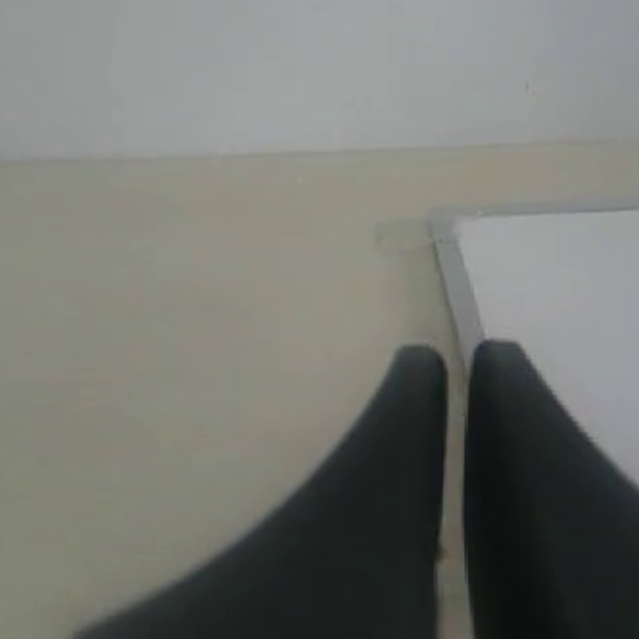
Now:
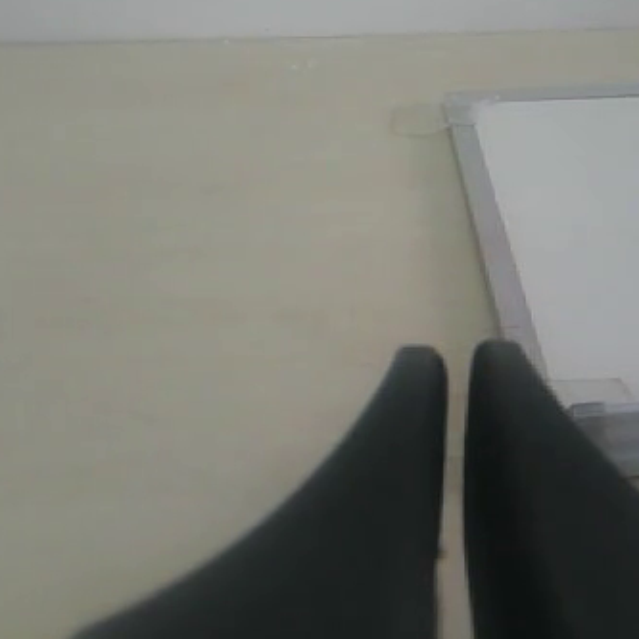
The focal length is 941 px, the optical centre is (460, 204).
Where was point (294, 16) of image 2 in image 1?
[283, 133]
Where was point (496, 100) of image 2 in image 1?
[478, 216]
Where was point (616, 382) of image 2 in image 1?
hidden
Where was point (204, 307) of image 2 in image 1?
[192, 434]
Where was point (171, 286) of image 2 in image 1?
[160, 413]
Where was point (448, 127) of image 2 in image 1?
[432, 244]
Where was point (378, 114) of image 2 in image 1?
[364, 230]
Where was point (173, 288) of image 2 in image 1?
[162, 415]
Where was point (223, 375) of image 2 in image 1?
[210, 505]
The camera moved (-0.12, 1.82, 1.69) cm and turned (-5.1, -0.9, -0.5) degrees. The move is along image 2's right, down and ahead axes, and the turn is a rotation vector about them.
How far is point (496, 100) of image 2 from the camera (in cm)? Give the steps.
Match in image 1: (478, 216)
Lens distortion: small
Corrected for the turn = (478, 216) rotated by (5.1, 0.9, 0.5) degrees = (493, 132)
Shift in y = 132 - 100 = 32 px
Pixels from centre = 132 - 204 = -72 px
Depth = (focal length · move down - pixels from centre · move ahead) / shift = (941 · 1.82 - (-72) · 1.69) / 32 = (1712.62 - (-121.68)) / 32 = 1834.3 / 32 = 57.3 cm
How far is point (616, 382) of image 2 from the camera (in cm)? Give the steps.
Match in image 1: hidden, so can't triangulate
Depth ≈ 37.9 cm
